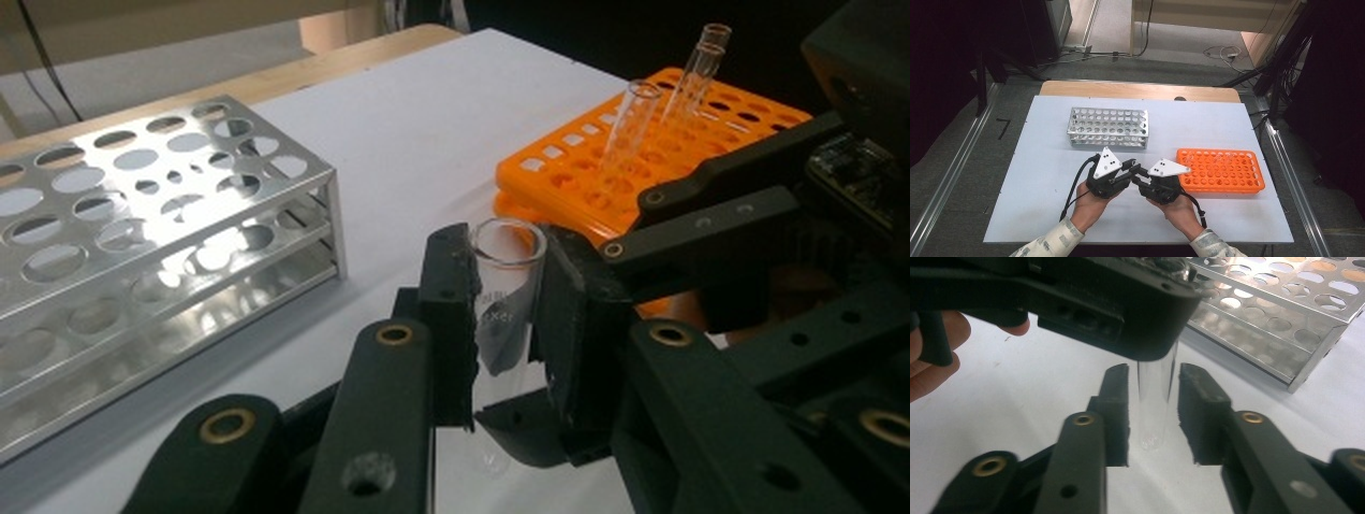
Q1. Which sits in front relative to the camera, the point at column 107, row 313 or the point at column 576, row 30?
A1. point at column 107, row 313

Q2. Compared with the point at column 428, row 163, is the point at column 590, row 453 farther from the camera? Reply YES or NO.
A2. NO

Q3. camera to the point at column 588, row 37 longer than camera to the point at column 357, row 56? Reply YES or NO.
A3. YES

Q4. please estimate depth for the point at column 782, row 304
Give it in cm. No need to be exact. Leave out the unit.
A4. 14

Q5. Measure the straight-line distance from the point at column 782, row 304 to the point at column 576, row 30. Give it in cm. No need to be exact. Leave out the unit.
A5. 118

Q6. What's the spatial distance between the point at column 428, row 163 and the point at column 590, row 453? Give it in cm. No need to be exact. Leave out the unit.
A6. 29

